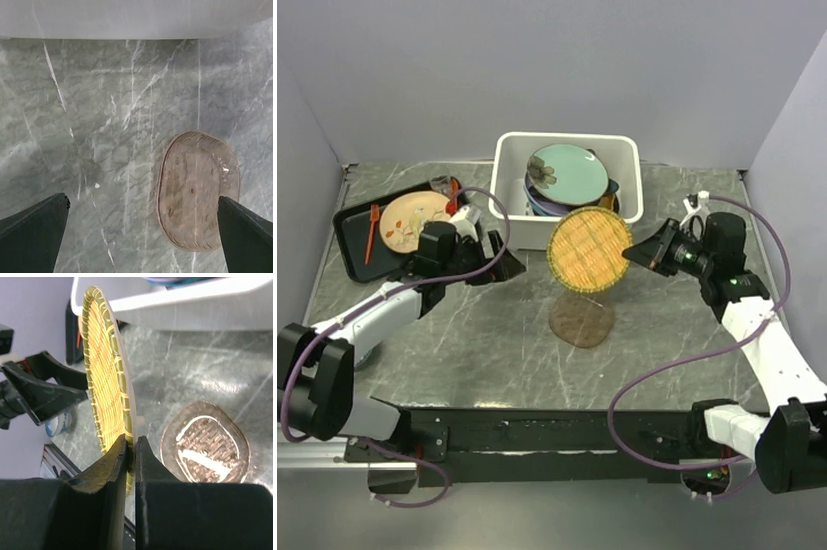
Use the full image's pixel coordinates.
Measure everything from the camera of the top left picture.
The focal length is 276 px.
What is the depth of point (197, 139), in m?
0.360
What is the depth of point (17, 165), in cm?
22.6
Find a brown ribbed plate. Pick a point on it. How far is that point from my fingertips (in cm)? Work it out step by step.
Where the fingertips would meet: at (142, 201), depth ≈ 14.9 cm
Brown ribbed plate: at (198, 189), depth ≈ 35.8 cm
Ahead = object depth - fingertip depth = 35.8 - 14.9 = 20.9 cm
Right of the fingertips ≈ 6.4 cm
Down from the fingertips ≈ 1.0 cm
Distance = √(ahead² + right² + down²) = √(20.9² + 6.4² + 1.0²) = 21.9 cm
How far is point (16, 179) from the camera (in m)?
0.225
